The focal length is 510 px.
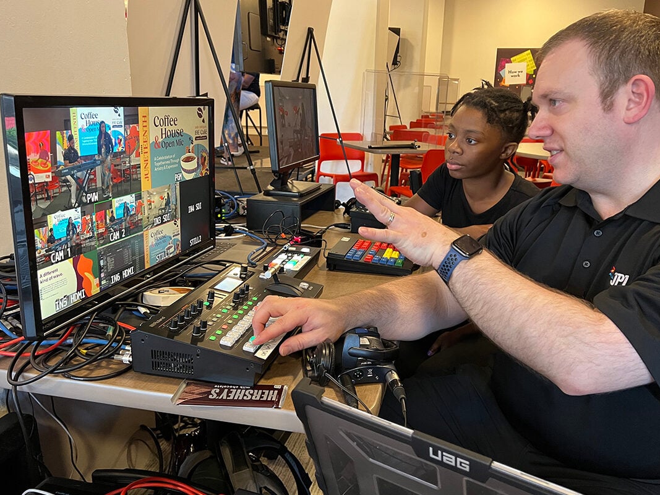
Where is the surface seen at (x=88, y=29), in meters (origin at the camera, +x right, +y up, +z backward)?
(-0.66, 0.60, -1.40)

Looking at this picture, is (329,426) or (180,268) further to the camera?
(180,268)

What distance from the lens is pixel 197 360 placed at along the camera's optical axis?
0.84 m

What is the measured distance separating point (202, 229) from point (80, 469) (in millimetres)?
707

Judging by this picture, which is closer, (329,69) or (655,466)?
(655,466)

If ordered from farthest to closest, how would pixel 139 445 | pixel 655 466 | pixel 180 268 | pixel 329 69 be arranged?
pixel 329 69 → pixel 139 445 → pixel 180 268 → pixel 655 466

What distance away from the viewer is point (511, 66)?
7.24 m

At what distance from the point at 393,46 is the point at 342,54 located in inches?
78.7

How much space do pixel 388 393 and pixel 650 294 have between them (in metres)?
0.61

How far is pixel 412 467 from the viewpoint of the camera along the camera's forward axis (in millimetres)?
585

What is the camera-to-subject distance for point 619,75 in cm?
100

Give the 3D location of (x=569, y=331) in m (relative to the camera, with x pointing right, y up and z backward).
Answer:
(0.39, -0.14, -0.83)

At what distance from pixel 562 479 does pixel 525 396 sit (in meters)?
0.17

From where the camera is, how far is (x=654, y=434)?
0.92 metres

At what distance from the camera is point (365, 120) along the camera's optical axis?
5.60 m

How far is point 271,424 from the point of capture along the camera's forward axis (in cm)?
80

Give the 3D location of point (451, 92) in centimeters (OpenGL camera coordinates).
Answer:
(158, 202, -661)

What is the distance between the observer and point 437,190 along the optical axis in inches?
87.4

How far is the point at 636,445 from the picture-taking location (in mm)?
940

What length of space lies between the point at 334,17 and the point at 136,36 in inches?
153

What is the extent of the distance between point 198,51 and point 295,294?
5.30 feet

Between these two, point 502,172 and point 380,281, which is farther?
point 502,172

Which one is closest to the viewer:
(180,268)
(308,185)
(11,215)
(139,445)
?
(11,215)
